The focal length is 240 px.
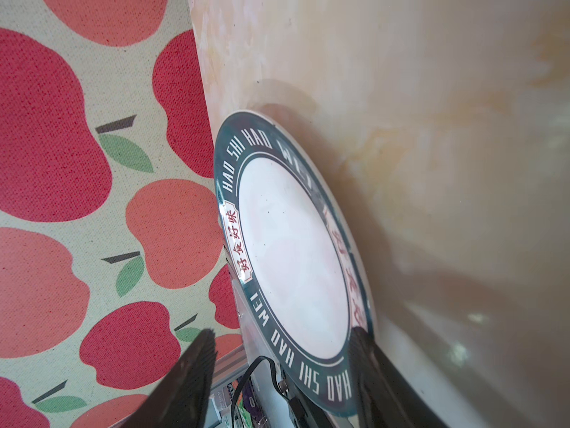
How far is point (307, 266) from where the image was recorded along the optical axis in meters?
0.146

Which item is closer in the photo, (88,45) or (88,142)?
(88,45)

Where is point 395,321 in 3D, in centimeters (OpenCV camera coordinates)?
(4.6, 4.2, 10.3)

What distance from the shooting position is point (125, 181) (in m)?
0.311

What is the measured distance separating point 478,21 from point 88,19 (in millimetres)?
344

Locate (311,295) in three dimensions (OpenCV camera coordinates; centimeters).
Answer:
(1.6, 4.7, 15.1)

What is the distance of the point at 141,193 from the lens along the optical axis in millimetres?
326

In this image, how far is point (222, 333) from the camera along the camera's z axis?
515 millimetres

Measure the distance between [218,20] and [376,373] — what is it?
219mm

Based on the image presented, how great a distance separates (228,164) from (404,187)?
13.5 cm

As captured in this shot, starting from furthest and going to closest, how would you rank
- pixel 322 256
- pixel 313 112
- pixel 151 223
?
pixel 151 223
pixel 322 256
pixel 313 112

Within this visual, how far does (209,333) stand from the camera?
3.54 inches

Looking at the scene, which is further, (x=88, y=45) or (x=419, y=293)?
(x=88, y=45)

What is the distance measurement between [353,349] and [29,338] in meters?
0.451

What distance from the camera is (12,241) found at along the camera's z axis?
10.83 inches

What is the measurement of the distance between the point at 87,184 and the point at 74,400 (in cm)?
34.5

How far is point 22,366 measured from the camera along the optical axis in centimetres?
33.3

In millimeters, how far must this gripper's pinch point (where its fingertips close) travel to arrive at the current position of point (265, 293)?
120

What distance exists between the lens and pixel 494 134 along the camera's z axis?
55mm

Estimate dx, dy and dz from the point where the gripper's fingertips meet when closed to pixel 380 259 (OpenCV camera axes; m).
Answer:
(0.042, -0.029, 0.003)

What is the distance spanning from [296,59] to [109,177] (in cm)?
30.1

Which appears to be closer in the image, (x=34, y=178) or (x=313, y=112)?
(x=313, y=112)

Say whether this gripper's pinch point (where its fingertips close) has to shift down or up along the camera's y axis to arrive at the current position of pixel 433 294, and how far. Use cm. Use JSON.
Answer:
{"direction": "up", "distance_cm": 2.1}

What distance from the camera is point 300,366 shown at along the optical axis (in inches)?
6.94

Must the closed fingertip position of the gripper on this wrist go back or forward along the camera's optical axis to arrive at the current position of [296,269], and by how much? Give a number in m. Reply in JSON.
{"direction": "forward", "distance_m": 0.061}

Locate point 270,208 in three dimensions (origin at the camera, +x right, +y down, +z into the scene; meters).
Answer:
(-0.010, -0.004, 0.164)

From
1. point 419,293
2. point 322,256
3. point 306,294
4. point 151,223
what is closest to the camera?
point 419,293
